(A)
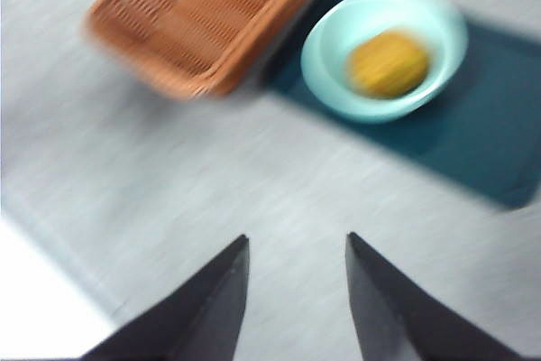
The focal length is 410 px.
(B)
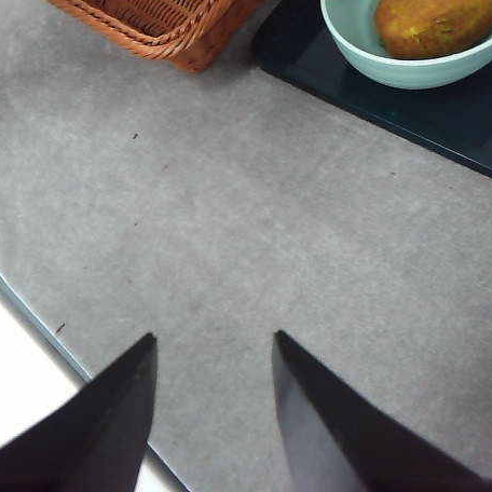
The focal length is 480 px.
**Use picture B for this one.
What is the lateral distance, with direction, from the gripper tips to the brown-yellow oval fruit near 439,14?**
0.135 m to the right.

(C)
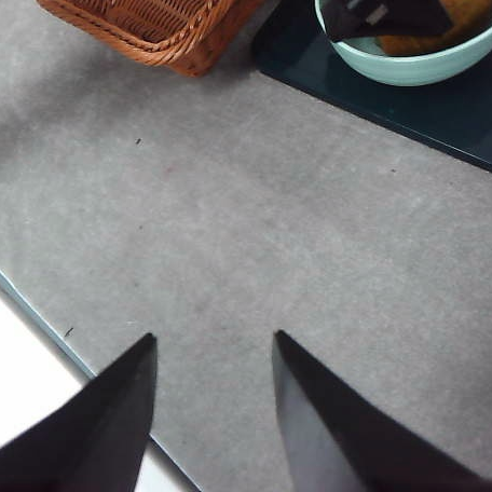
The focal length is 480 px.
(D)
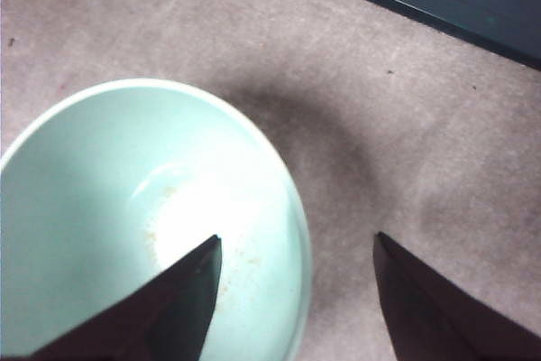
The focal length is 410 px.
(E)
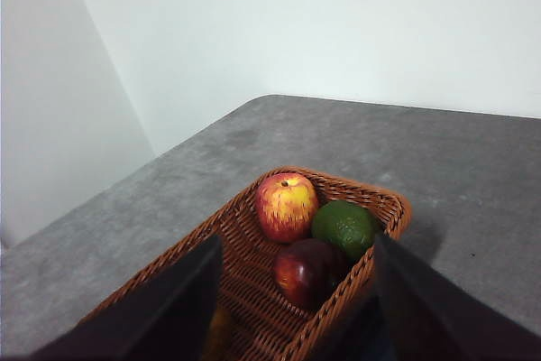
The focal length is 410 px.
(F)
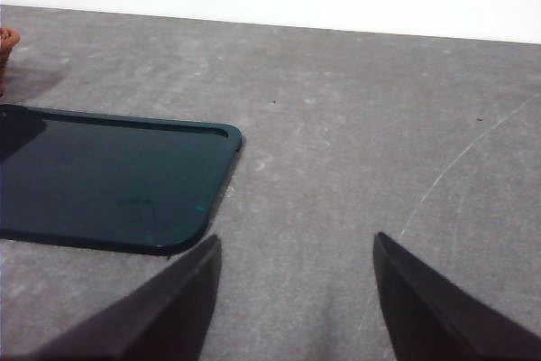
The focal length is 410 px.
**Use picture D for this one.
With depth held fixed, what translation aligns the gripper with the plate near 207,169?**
0.038 m to the left, 0.001 m up.

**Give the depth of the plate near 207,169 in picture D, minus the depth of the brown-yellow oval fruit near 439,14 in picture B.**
-0.117 m.

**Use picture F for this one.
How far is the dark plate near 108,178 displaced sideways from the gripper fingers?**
0.151 m to the left.

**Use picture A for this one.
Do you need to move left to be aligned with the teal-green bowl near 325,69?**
No.

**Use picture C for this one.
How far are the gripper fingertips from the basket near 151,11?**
0.383 m.

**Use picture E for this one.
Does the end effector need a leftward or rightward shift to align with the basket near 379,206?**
Right.

